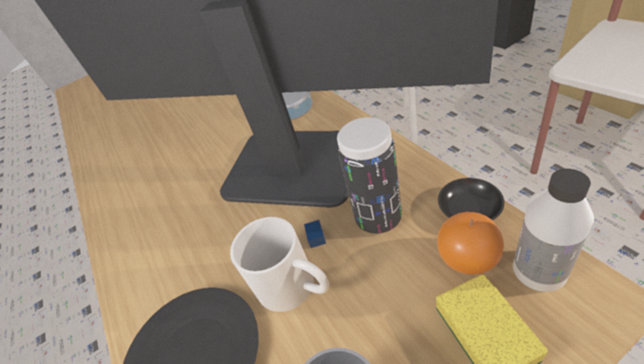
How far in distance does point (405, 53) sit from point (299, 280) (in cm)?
29.2

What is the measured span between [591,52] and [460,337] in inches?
50.92

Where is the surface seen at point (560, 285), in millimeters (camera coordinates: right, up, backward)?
(254, -111, -409)

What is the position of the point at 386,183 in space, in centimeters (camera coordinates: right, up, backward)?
(7.6, -0.1, -44.8)

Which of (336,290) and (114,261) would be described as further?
(114,261)

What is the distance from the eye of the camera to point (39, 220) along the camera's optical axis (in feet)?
6.676

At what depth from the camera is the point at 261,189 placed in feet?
2.007

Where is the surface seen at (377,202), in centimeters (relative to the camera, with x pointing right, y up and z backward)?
(6.7, -2.4, -46.4)

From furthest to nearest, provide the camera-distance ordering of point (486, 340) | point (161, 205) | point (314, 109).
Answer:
1. point (314, 109)
2. point (161, 205)
3. point (486, 340)

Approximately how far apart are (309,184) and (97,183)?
43.4cm

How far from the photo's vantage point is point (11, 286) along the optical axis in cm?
174.2

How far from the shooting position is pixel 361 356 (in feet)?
1.103

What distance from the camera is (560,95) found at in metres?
1.835

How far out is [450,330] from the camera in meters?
0.407

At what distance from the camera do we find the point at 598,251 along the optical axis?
49.97 inches

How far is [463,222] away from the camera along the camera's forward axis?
423 millimetres

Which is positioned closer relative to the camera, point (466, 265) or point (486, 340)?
point (486, 340)

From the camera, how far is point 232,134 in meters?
0.754

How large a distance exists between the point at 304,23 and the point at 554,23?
2437 mm

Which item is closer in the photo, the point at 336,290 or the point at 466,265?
the point at 466,265

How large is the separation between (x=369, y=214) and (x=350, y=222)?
0.206ft

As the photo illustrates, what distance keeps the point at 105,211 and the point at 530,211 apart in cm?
65.4

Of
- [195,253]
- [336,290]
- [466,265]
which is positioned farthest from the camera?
[195,253]
